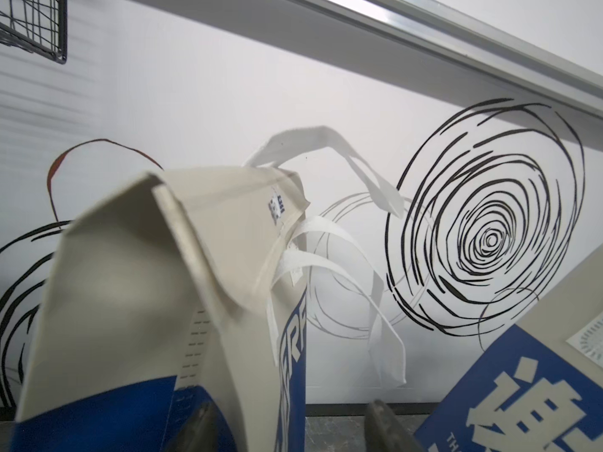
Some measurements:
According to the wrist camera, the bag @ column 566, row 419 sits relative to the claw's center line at 6.0cm down.
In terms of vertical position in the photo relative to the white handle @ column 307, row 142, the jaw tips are further down.
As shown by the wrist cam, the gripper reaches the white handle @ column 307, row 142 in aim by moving up.
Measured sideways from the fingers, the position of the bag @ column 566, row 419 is 15.4cm right.
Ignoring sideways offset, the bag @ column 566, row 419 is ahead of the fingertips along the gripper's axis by 3.9cm.
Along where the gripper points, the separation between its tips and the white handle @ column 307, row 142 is 25.7cm.
